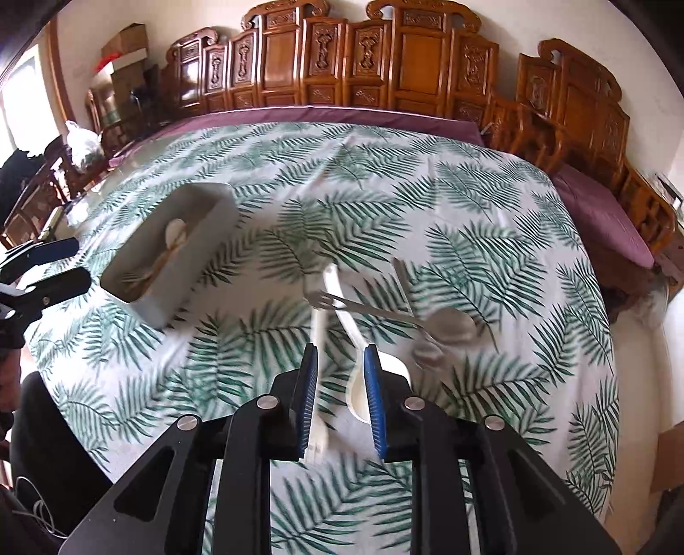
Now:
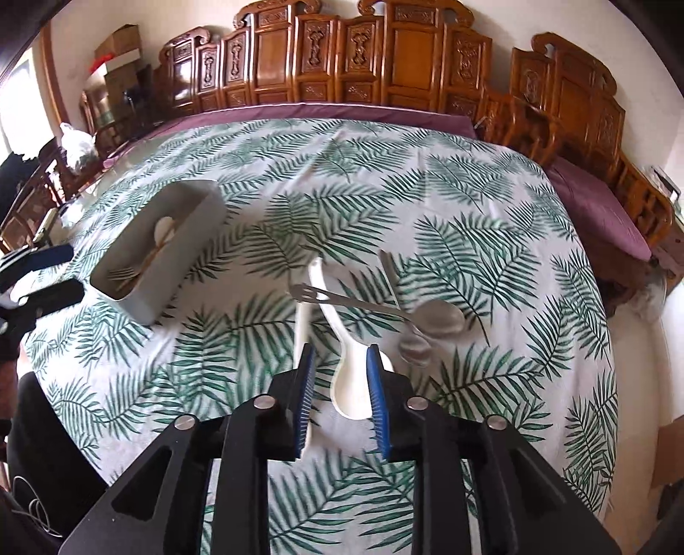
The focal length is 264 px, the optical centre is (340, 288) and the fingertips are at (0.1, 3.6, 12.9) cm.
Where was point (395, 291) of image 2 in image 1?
[408, 298]
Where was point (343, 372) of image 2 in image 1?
[359, 377]
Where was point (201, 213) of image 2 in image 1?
[215, 216]
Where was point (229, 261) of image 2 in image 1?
[243, 265]
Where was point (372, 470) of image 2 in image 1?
[386, 472]
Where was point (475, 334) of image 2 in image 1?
[484, 341]
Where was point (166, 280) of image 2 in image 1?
[178, 283]
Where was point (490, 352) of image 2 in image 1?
[499, 359]
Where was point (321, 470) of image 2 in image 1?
[337, 473]
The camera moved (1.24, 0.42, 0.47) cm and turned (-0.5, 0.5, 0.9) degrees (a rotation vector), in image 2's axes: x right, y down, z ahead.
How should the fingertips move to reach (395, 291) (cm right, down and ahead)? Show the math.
In image 1: (408, 298)
Lens distortion: small
With the camera's turn undone = (408, 298) rotated by (0.5, -0.5, -0.9) degrees = (406, 295)
Shift in x = 406 - 395 = 11 px
Pixels from centre = 406 - 340 = 66 px
Depth = (focal length · move right - pixels from centre · move ahead) / shift = (264 · 1.24 - 66 · 0.47) / 11 = (327.36 - 31.02) / 11 = 296.34 / 11 = 26.9 cm
Right of the camera = (x - centre x) · depth / focal length = (395 - 340) · 26.9 / 264 = 5.6 cm
Down from the camera = (y - centre y) · depth / focal length = (291 - 288) · 26.9 / 264 = 0.3 cm
From the fingertips = (right, down, depth) - fingertips = (5.6, 0.3, 26.9) - (0.1, 3.6, 12.9) = (5.5, -3.3, 14.0) cm
Is that point where the fingertips would close? no
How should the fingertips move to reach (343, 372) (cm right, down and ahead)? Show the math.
In image 1: (359, 377)
Lens distortion: small
With the camera's turn undone = (359, 377) rotated by (0.5, -0.5, -0.9) degrees = (358, 374)
Shift in x = 358 - 343 = 15 px
Pixels from centre = 358 - 340 = 18 px
Depth = (focal length · move right - pixels from centre · move ahead) / shift = (264 · 1.24 - 18 · 0.47) / 15 = (327.36 - 8.46) / 15 = 318.9 / 15 = 21.3 cm
Right of the camera ≈ 0.3 cm
Down from the camera ≈ 7.0 cm
From the fingertips = (right, down, depth) - fingertips = (0.3, 7.0, 21.3) - (0.1, 3.6, 12.9) = (0.2, 3.4, 8.4) cm
Is that point where the fingertips would close? no
